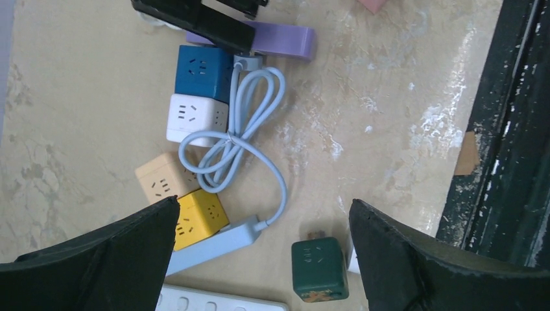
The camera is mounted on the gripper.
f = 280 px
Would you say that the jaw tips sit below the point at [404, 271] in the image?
No
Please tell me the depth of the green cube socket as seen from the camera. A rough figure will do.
300 mm
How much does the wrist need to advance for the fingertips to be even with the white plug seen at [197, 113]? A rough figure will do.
171 mm
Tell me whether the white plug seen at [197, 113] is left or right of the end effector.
Left
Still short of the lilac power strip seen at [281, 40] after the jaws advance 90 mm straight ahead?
Yes
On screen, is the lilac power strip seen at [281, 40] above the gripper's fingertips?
Yes
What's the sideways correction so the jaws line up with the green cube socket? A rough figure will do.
52 mm right
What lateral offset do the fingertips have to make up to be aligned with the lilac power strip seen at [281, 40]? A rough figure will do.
11 mm right
